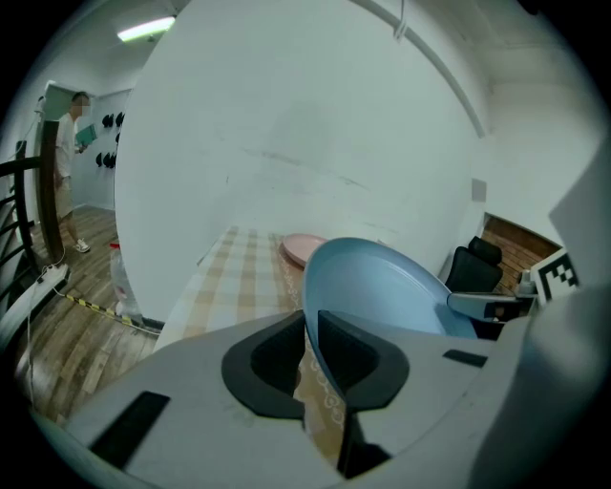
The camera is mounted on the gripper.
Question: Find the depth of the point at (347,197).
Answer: Looks like 58.6 cm.

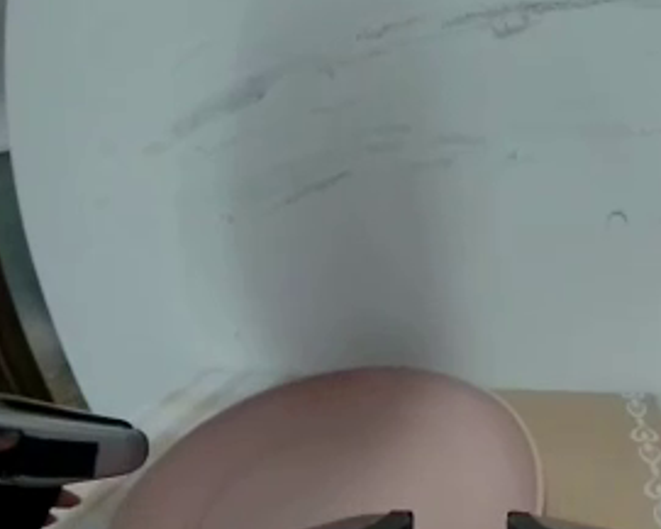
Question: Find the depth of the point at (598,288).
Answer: Looks like 21.4 cm.

